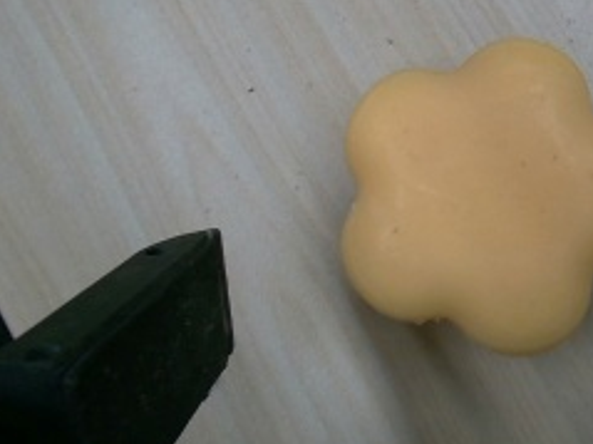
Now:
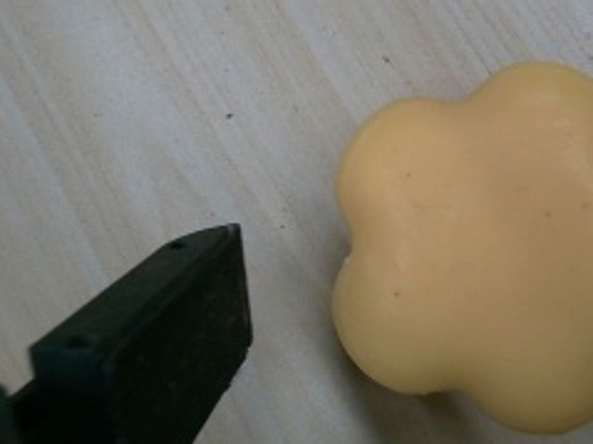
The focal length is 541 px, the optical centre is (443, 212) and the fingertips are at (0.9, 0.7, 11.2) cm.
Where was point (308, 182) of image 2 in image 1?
[320, 148]
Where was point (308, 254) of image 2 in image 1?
[320, 211]
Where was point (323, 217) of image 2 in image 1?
[333, 178]
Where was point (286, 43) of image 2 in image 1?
[302, 26]
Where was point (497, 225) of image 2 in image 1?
[480, 173]
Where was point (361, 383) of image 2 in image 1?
[364, 321]
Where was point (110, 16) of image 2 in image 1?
[147, 2]
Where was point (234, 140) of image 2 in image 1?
[255, 111]
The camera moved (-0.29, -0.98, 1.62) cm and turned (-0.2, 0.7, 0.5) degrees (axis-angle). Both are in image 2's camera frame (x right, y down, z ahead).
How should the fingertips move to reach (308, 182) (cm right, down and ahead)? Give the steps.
Same point in image 1: (320, 148)
Lens distortion: small
Corrected for the turn = (320, 148) rotated by (0.2, -0.7, -0.5) degrees = (312, 147)
Shift in y = 147 − 182 = -35 px
Pixels from centre = 147 − 212 = -65 px
Depth = (focal length × move down − pixels from centre × move ahead) ÷ shift = (541 × (-0.98) − (-65) × 1.62) ÷ (-35) = (-530.18 − (-105.3)) ÷ (-35) = -424.88 ÷ (-35) = 12.1 cm
Right of the camera = (x − centre x) × depth ÷ focal length = (308 − 443) × 12.1 ÷ 541 = -3.0 cm
Down from the camera = (y − centre y) × depth ÷ focal length = (182 − 212) × 12.1 ÷ 541 = -0.7 cm
From the fingertips = (right, down, depth) − fingertips = (-3.0, -0.7, 12.1) − (0.9, 0.7, 11.2) = (-3.9, -1.4, 0.9) cm
Is that point where the fingertips would close? maybe
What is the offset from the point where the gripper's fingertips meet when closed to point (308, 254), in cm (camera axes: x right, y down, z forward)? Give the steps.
Same point in image 1: (320, 211)
Lens distortion: small
Corrected for the turn = (320, 211) rotated by (0.2, -0.7, -0.5) degrees = (313, 210)
Shift in y = 210 − 254 = -44 px
Pixels from centre = 210 − 212 = -2 px
Depth = (focal length × move down − pixels from centre × move ahead) ÷ shift = (541 × (-0.98) − (-2) × 1.62) ÷ (-44) = (-530.18 − (-3.24)) ÷ (-44) = -526.94 ÷ (-44) = 12.0 cm
Right of the camera = (x − centre x) × depth ÷ focal length = (308 − 443) × 12.0 ÷ 541 = -3.0 cm
Down from the camera = (y − centre y) × depth ÷ focal length = (254 − 212) × 12.0 ÷ 541 = 0.9 cm
From the fingertips = (right, down, depth) − fingertips = (-3.0, 0.9, 12.0) − (0.9, 0.7, 11.2) = (-3.9, 0.2, 0.8) cm
Is that point where the fingertips would close? maybe
